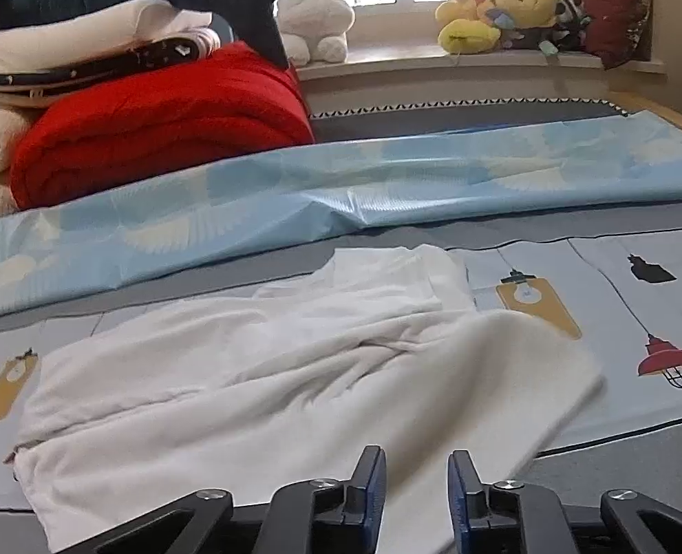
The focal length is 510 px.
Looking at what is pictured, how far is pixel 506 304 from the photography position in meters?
0.513

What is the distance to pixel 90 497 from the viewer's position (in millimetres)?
365

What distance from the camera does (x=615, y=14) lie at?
114.2 cm

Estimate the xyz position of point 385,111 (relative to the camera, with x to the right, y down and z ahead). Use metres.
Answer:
(0.103, -0.429, 1.290)

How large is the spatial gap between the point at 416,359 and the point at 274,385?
0.417 ft

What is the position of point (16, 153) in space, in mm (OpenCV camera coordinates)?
(-617, -248, 818)

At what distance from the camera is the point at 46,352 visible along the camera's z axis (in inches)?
22.78

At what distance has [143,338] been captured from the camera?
0.528m

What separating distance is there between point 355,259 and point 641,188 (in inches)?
18.26

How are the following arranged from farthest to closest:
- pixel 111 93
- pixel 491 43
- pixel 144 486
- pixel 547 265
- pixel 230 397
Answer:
pixel 491 43
pixel 111 93
pixel 547 265
pixel 230 397
pixel 144 486

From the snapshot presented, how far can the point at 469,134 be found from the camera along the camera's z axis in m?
0.900

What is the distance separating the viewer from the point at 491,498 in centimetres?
9.0

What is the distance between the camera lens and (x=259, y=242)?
27.80 inches

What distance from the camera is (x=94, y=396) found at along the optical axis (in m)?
0.480

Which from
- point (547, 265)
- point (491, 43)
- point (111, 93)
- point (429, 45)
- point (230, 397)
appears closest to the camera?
point (230, 397)

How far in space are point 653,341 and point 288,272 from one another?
42.7cm

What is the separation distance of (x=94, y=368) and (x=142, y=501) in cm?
18.1

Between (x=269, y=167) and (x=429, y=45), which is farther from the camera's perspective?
(x=429, y=45)

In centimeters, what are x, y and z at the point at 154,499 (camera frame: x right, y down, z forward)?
(-15.2, 16.8, 36.0)

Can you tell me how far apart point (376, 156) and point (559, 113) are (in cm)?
61.8

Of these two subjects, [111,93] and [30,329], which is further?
[111,93]

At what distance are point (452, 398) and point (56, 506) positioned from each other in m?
0.350

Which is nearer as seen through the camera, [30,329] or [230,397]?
[230,397]
